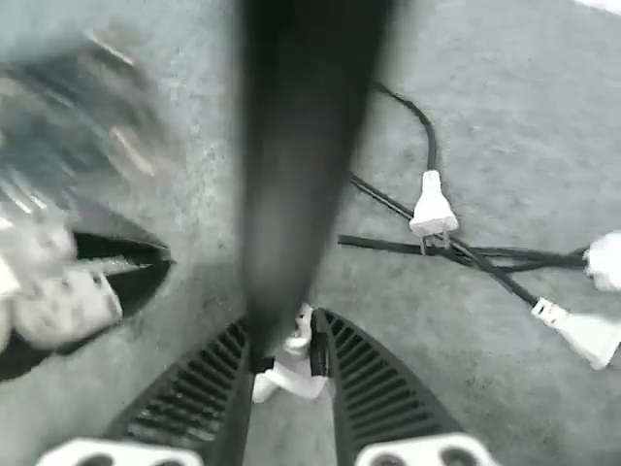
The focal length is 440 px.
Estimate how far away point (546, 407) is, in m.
0.207
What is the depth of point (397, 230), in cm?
25.7
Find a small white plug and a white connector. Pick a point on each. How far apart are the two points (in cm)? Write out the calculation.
Small white plug: at (603, 256), depth ≈ 23.1 cm
White connector: at (434, 217), depth ≈ 24.4 cm
Difference across the image ≈ 8.7 cm
Depth difference = 24.4 − 23.1 = 1.3 cm
Straight-line distance = √(difference across the image² + depth difference²) = √(8.7² + 1.3²) = 8.8 cm
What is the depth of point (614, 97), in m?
0.283
